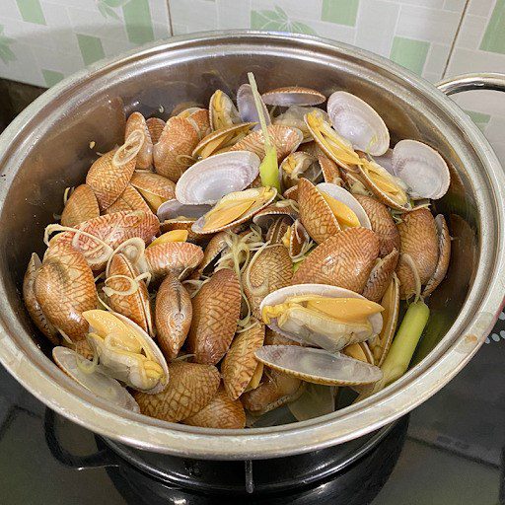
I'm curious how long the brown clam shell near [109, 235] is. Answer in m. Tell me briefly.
Measured along its longest side, the brown clam shell near [109, 235] is about 0.051 m.
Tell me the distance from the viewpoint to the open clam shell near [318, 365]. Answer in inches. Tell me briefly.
The range from the camera to the open clam shell near [318, 365] is 14.7 in.
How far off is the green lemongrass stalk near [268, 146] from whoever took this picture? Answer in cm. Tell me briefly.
The green lemongrass stalk near [268, 146] lies at roughly 42.2 cm from the camera.
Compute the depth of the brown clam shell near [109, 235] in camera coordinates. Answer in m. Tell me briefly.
The brown clam shell near [109, 235] is at a depth of 0.411 m.
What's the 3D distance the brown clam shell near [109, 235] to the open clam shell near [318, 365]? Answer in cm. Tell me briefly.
Straight-line distance, the brown clam shell near [109, 235] to the open clam shell near [318, 365]: 11.7 cm.
